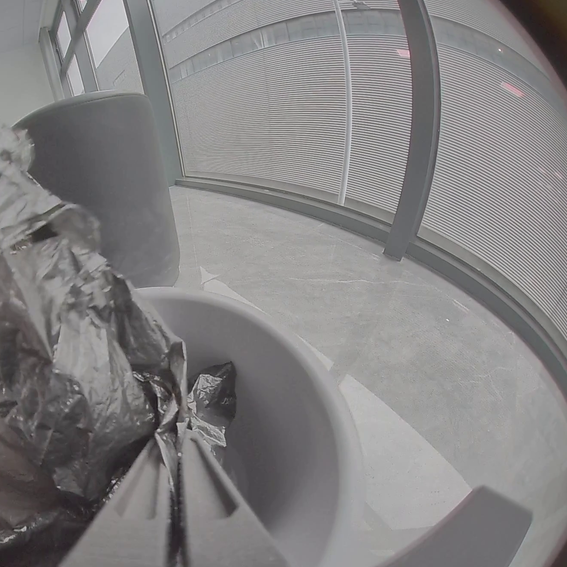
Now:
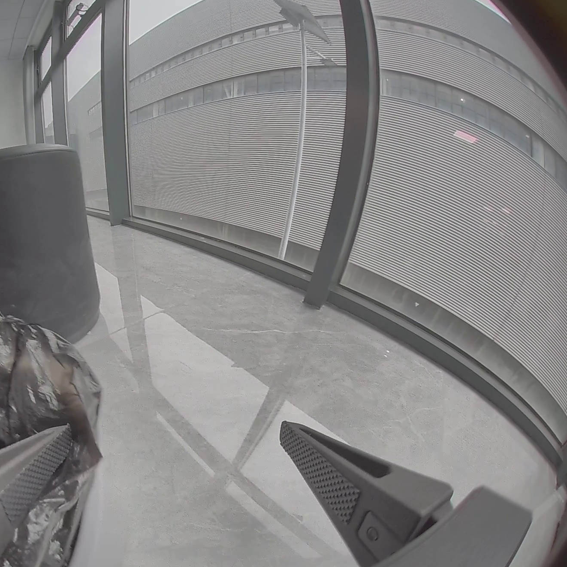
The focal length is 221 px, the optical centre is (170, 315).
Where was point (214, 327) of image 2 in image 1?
[302, 276]
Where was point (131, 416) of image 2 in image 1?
hidden
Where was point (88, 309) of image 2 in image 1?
[173, 262]
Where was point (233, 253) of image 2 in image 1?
[303, 204]
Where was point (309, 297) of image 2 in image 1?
[389, 248]
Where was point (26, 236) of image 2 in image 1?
[109, 184]
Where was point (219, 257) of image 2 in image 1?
[287, 209]
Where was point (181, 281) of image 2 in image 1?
[255, 234]
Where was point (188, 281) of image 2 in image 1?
[263, 233]
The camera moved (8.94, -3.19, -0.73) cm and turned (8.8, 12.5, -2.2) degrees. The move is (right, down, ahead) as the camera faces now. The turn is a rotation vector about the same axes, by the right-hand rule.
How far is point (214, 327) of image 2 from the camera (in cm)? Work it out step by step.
In image 1: (302, 276)
Lens distortion: too large to triangulate
Depth by eye ≈ 52.3 cm
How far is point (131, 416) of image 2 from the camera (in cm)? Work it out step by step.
In image 1: hidden, so can't triangulate
Depth by eye ≈ 33.2 cm
